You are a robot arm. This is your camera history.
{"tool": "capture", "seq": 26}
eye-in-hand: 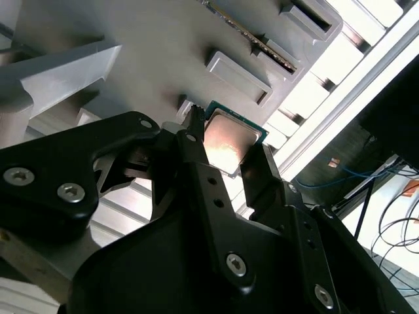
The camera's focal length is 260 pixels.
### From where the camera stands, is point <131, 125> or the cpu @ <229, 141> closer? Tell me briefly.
That would be point <131, 125>.

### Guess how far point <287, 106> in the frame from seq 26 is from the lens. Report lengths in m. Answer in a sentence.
The camera is 0.241 m from point <287, 106> in the frame from seq 26.

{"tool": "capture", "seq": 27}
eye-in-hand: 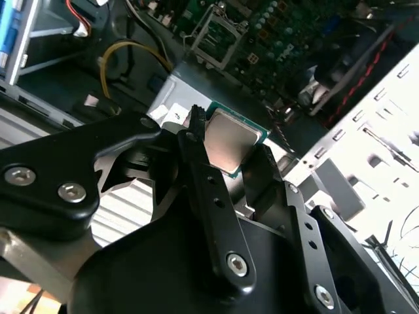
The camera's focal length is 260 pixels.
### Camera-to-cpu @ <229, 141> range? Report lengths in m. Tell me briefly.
0.152 m from the camera.

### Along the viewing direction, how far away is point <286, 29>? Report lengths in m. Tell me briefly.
It's 0.322 m away.

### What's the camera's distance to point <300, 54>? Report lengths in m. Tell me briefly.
I'd estimate 0.338 m.

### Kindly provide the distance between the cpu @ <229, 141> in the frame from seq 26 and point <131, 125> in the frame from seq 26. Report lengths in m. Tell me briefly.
It comes to 0.064 m.

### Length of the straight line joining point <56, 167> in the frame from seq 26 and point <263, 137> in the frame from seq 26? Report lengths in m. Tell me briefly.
Around 0.109 m, point to point.

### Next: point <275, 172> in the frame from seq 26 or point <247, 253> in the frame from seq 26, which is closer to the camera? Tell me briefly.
Point <247, 253> in the frame from seq 26, I think.

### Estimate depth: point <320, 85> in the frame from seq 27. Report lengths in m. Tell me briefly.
It's roughly 0.257 m from the lens.

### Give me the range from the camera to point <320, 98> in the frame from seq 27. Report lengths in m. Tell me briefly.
Looks like 0.249 m.

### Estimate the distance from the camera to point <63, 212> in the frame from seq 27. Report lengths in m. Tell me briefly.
It's about 0.062 m away.

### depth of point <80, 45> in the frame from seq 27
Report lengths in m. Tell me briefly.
It's roughly 0.312 m from the lens.

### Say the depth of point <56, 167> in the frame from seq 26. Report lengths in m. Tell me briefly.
Its depth is about 0.071 m.

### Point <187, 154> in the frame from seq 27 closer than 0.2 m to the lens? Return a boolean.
true

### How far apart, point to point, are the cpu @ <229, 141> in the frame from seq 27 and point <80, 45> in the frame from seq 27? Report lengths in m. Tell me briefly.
Around 0.263 m.

